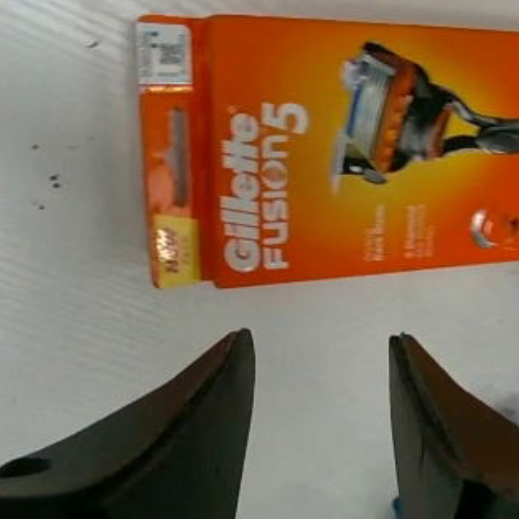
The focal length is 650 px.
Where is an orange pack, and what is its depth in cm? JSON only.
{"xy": [318, 147], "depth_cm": 24.5}
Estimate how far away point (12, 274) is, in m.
0.240
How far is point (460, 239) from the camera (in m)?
0.279
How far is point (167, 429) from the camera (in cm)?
8.8
